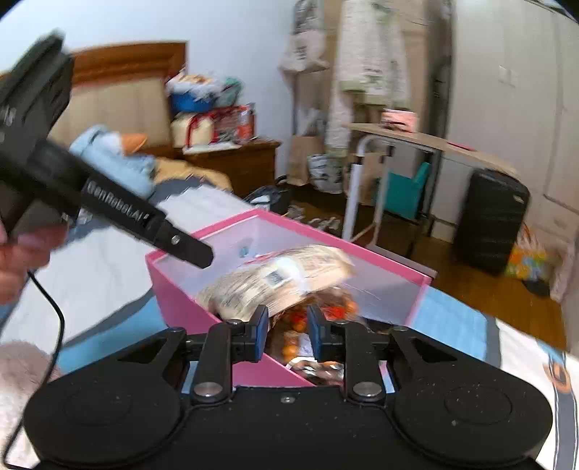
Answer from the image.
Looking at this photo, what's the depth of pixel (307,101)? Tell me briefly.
Pixel (307,101) lies at roughly 1611 millimetres from the camera.
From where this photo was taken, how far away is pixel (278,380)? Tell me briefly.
Pixel (278,380) has a depth from the camera of 200 millimetres.
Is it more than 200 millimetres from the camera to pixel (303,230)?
yep
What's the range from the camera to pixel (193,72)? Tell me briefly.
Looking through the camera, pixel (193,72) is about 1047 millimetres away.
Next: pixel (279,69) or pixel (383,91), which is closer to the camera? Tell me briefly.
In the comparison between pixel (279,69) and pixel (383,91), the closer to the camera is pixel (383,91).
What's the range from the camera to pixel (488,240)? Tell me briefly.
From where the picture was taken, pixel (488,240) is about 1093 millimetres away.
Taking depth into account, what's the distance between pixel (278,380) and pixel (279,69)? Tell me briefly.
In the real scene, pixel (278,380) and pixel (279,69) are separated by 1725 millimetres, point to point.
